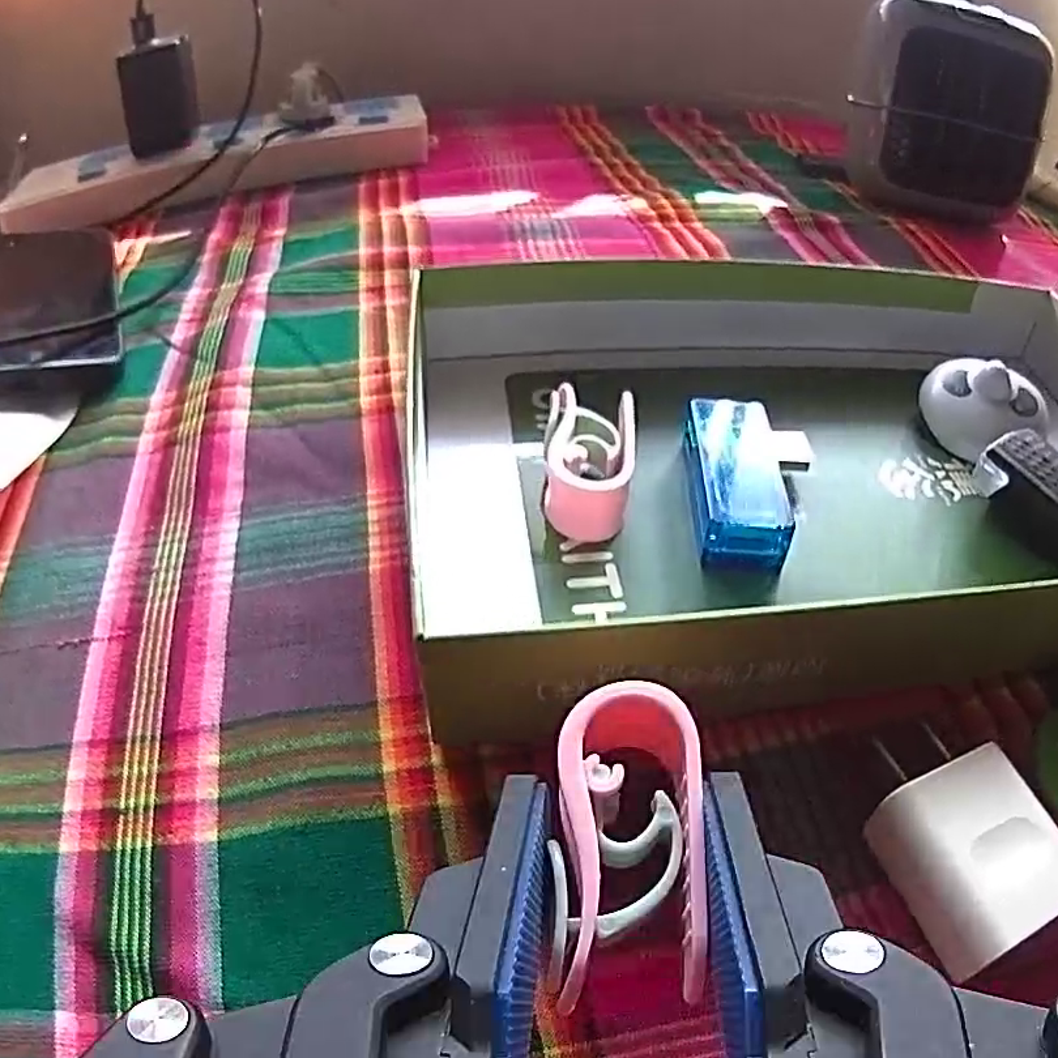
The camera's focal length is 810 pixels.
Q1. Suppose a leash fixed at the camera lets a toy go as far as the white charger cube located at (977, 861) at most. Could the toy get to the blue block located at (738, 502)?
A1. no

Q2. With focus locked on the blue block located at (738, 502), does the white charger cube located at (977, 861) sit behind the focus or in front of the focus?
A2. in front of the focus

Q3. Which way would a fan aimed from the grey mouse-like gadget at the phone push the air, left or right as seen by the camera?
A3. left

